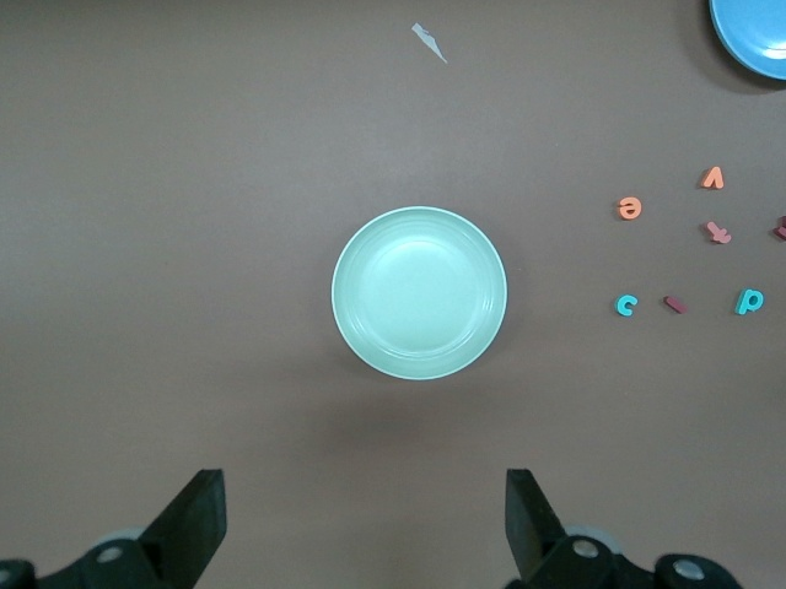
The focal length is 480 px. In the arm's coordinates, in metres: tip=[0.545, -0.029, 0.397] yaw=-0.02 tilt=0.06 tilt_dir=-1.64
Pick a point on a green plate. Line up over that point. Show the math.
Green plate: pixel (419, 276)
Going straight down, the gripper lands at: (389, 302)
Gap right in the image ≈ 0.036 m
Gap up in the image ≈ 0.029 m
Image right, in the arm's axes = (cos(yaw), sin(yaw)) = (cos(-0.02), sin(-0.02)) = (1.000, -0.020)
Image up, in the arm's axes = (-sin(yaw), cos(yaw)) = (0.020, 1.000)
Move = gap right * image right + gap up * image up = 0.036 * (1.000, -0.020) + 0.029 * (0.020, 1.000) = (0.037, 0.028) m
Target = tip + move = (0.545, -0.029) + (0.037, 0.028) = (0.582, -0.001) m
Length of the move = sqrt(0.037^2 + 0.028^2) = 0.046 m
Lined up already (within 0.02 m)? 0.046 >= 0.02, so no
